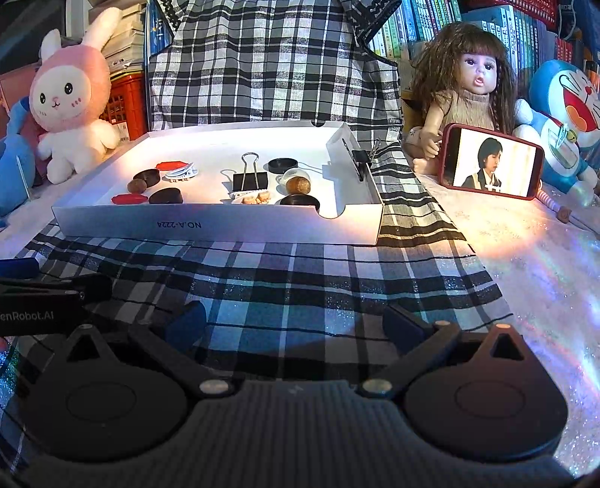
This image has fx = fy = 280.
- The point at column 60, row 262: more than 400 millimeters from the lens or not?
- nope
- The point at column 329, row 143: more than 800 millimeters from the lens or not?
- nope
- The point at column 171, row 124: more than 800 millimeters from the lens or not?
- nope
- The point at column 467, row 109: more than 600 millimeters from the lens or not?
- nope
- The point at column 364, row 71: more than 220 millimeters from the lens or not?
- yep
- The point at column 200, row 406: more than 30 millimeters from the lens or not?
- yep
